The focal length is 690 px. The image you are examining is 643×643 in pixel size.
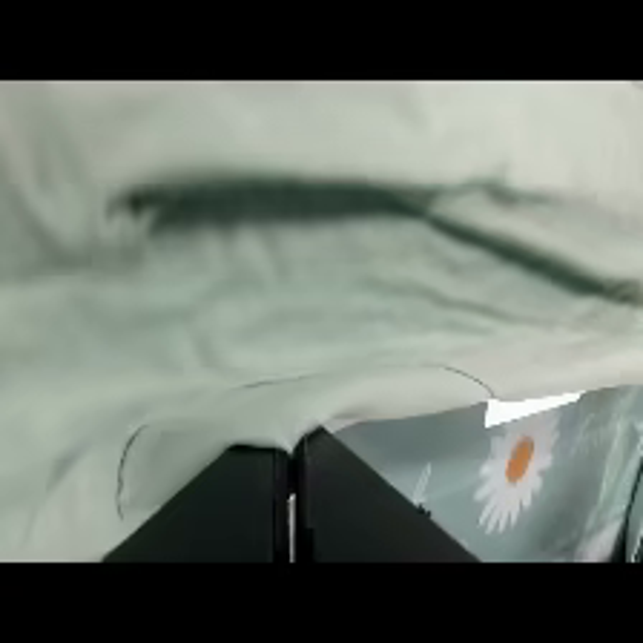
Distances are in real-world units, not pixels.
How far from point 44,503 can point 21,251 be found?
9.8 centimetres

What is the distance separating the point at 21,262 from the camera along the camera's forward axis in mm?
236

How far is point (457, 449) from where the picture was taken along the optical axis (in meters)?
0.470

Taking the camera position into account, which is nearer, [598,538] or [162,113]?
[162,113]

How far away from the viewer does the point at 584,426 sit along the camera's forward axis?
0.614 m

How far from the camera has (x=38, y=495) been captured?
262mm

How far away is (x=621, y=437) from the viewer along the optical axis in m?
0.690

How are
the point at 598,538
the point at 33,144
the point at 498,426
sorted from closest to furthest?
the point at 33,144, the point at 498,426, the point at 598,538

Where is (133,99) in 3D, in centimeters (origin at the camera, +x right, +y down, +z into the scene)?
(-5.8, -8.2, 24.1)

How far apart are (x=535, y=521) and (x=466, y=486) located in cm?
14.6

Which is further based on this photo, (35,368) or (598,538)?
(598,538)

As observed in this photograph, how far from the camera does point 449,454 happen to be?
1.524 feet

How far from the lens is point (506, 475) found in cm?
53.3

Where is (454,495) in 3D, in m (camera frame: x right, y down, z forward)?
(0.109, 0.115, 0.486)

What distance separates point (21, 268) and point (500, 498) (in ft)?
1.380

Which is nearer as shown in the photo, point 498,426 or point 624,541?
point 498,426

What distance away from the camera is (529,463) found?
0.557 meters

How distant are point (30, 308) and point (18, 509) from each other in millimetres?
77

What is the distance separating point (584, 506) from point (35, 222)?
1.997ft

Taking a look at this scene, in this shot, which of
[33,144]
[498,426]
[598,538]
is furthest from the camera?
[598,538]

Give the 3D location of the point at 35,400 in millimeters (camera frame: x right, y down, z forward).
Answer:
(-96, 25, 252)

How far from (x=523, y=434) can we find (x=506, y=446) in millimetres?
23

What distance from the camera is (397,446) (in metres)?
0.419
